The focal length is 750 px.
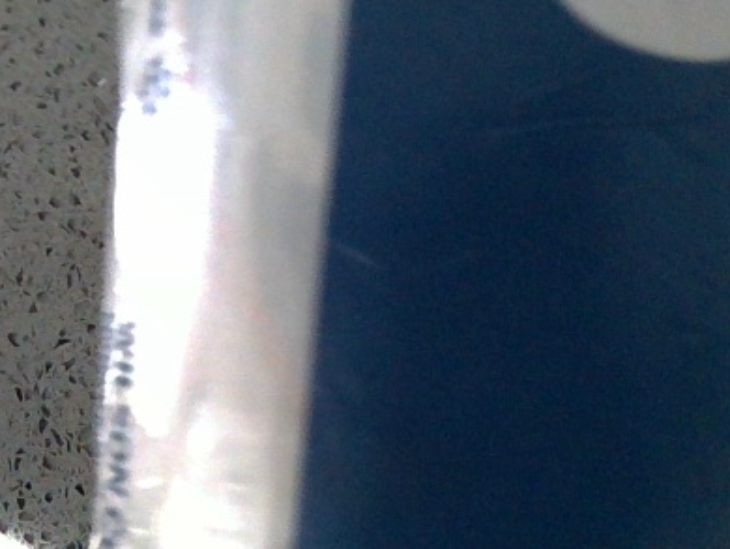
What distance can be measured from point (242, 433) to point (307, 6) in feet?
0.195

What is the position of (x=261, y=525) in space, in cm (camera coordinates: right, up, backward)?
(-1.0, -2.4, -6.9)

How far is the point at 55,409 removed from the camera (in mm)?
138

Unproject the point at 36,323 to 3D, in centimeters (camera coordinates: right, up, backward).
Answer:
(-6.4, -0.9, -14.0)

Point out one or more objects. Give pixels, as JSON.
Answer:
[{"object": "tennis can", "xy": [566, 345]}]

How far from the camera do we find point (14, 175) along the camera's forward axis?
0.473 ft

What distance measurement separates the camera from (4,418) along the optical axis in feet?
0.462

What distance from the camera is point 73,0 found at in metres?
0.144

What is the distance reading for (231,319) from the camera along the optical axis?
0.304 feet

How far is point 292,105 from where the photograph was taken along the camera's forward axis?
11.1 cm

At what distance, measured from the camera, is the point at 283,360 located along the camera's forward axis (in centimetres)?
8.9

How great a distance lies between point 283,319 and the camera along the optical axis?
0.099 metres
